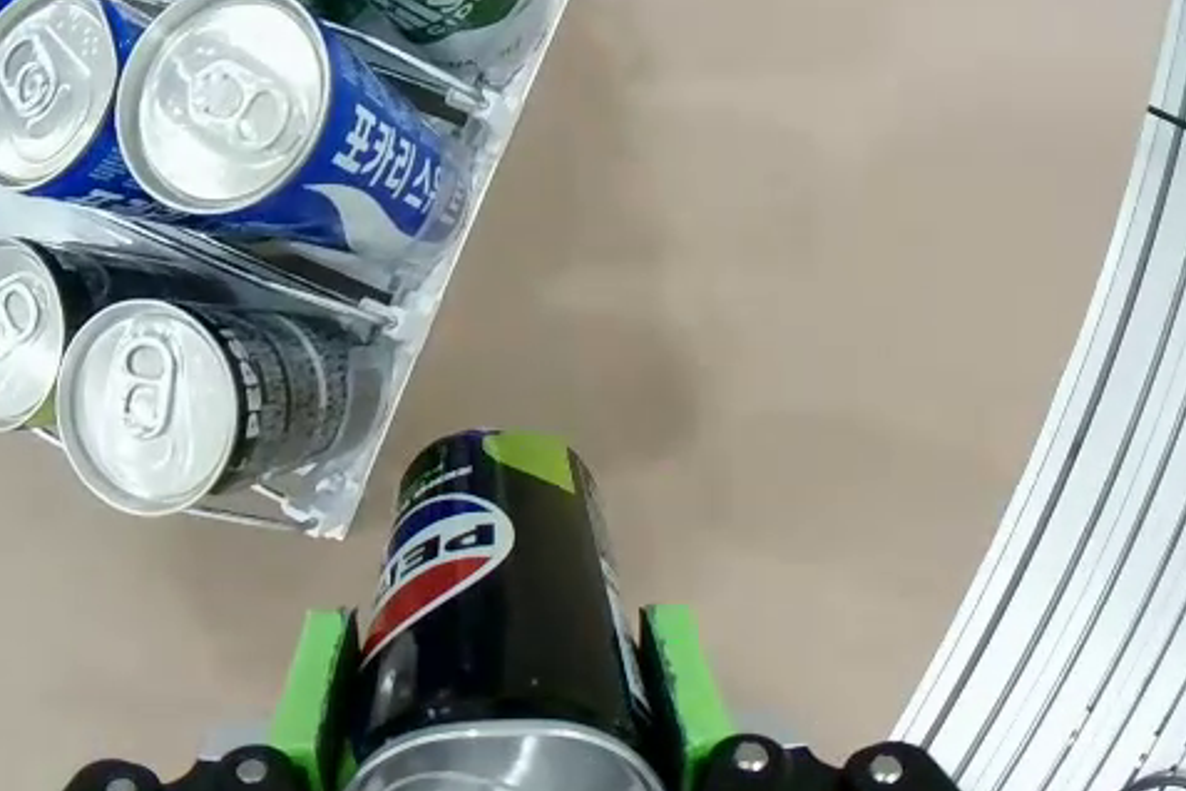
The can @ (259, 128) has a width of 2 in.
